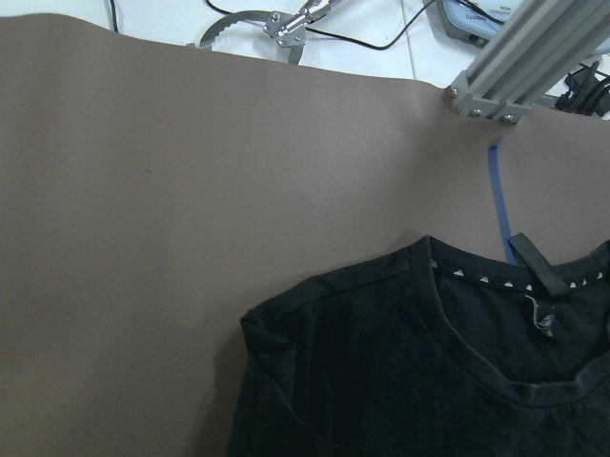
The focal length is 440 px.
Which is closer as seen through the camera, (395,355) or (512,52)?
(395,355)

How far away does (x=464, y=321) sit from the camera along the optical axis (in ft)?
1.028

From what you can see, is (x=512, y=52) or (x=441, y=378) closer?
(x=441, y=378)

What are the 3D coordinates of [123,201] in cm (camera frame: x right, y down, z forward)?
(-11.7, -1.9, 28.4)

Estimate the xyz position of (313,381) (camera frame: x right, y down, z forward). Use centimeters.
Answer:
(0.5, 9.0, 26.5)

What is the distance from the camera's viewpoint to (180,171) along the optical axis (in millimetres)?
303

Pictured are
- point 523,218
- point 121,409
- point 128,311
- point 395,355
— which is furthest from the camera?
point 523,218

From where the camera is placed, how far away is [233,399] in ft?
0.839

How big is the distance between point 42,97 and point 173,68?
92 millimetres

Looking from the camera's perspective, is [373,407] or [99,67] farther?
[99,67]

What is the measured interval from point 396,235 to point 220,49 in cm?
30.1

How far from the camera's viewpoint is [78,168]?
0.284 metres

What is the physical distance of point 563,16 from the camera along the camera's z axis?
11.78 inches

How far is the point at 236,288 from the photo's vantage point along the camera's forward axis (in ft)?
0.926

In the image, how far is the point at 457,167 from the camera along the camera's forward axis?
0.371 meters

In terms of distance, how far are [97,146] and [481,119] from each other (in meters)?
0.315

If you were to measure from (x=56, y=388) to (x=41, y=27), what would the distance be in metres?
0.248

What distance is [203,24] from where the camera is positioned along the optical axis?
0.502 metres

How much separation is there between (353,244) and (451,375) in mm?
109

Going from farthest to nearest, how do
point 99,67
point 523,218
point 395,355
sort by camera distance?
1. point 523,218
2. point 99,67
3. point 395,355

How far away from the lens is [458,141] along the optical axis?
1.254ft

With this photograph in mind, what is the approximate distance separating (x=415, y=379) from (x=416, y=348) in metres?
0.019

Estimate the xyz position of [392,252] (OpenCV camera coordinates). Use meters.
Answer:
(0.063, 0.016, 0.323)
